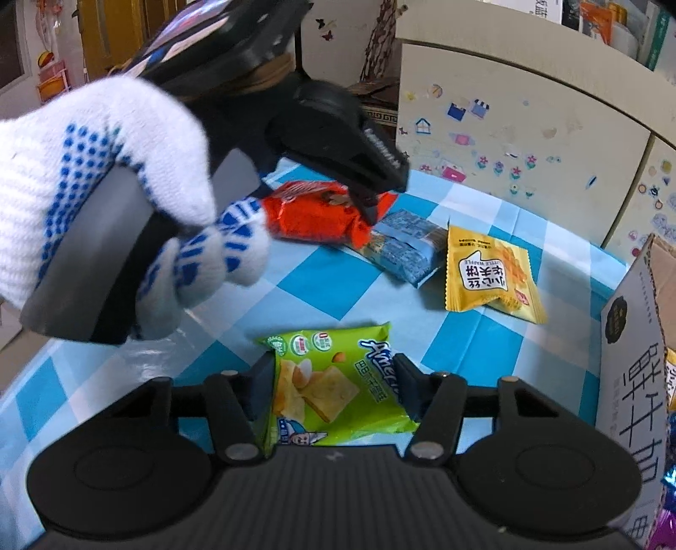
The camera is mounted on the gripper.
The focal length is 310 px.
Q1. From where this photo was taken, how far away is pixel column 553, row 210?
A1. 26.1 centimeters

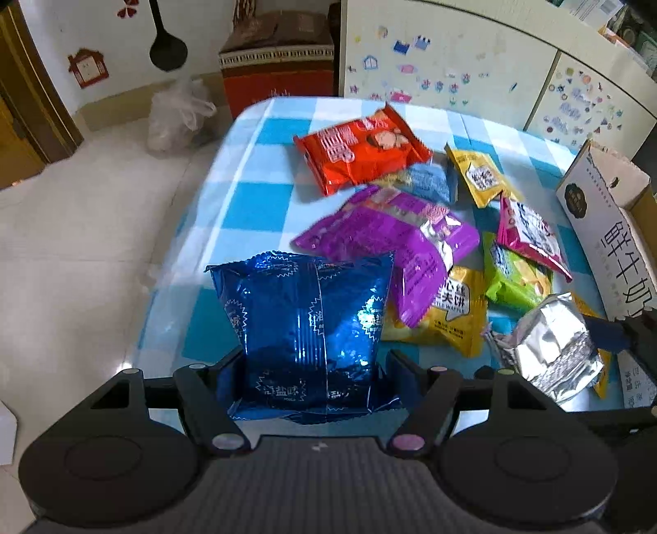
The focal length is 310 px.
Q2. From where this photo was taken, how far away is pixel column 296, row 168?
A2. 27.1 centimeters

